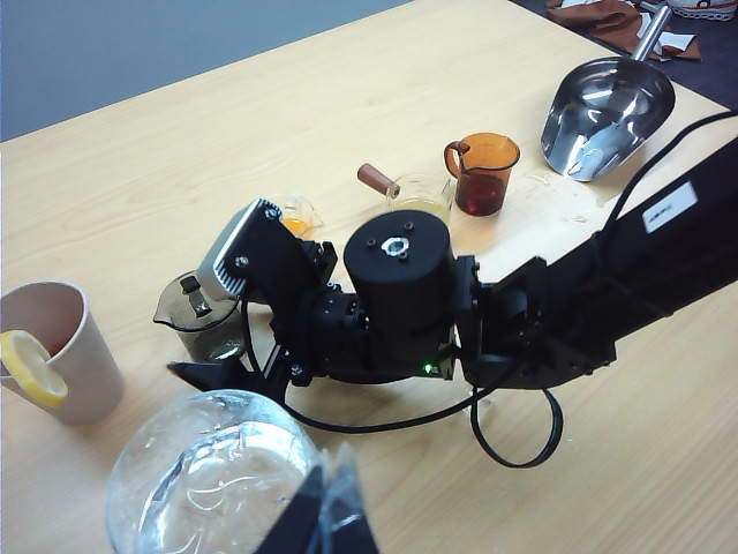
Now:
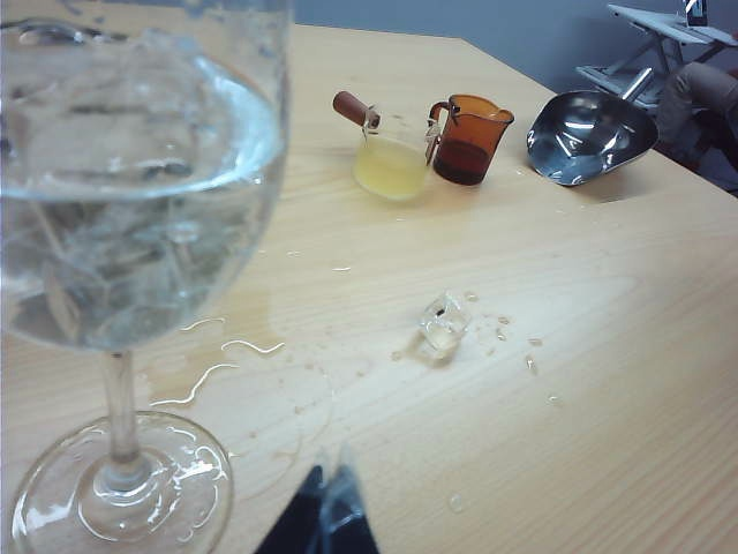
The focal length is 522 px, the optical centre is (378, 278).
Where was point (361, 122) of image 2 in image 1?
[384, 192]
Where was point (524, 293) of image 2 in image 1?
hidden
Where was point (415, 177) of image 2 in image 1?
hidden
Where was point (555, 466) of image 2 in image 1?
[570, 506]
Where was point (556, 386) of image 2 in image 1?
[572, 429]
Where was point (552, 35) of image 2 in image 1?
out of view
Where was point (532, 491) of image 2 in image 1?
[552, 531]
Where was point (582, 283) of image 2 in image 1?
hidden
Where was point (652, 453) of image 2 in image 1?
[650, 476]
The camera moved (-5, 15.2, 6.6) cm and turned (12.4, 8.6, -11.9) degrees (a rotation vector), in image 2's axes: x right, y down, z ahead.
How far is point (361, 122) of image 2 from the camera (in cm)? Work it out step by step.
Same point in image 1: (384, 192)
Lens distortion: small
With the camera's turn undone = (384, 192) rotated by (-12.4, -8.6, 11.9) degrees = (312, 300)
Parallax in y = 300 - 122 = 178 px
Pixels from centre = 300 - 278 = 22 px
Depth = (focal length * move down - pixels from centre * move ahead) / parallax = (522 * 15.2 - 22 * 6.6) / 178 = (7934.4 - 145.2) / 178 = 7789.2 / 178 = 43.8 cm
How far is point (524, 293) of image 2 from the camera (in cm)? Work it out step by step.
Same point in image 1: hidden, so can't triangulate
Depth ~ 36.3 cm
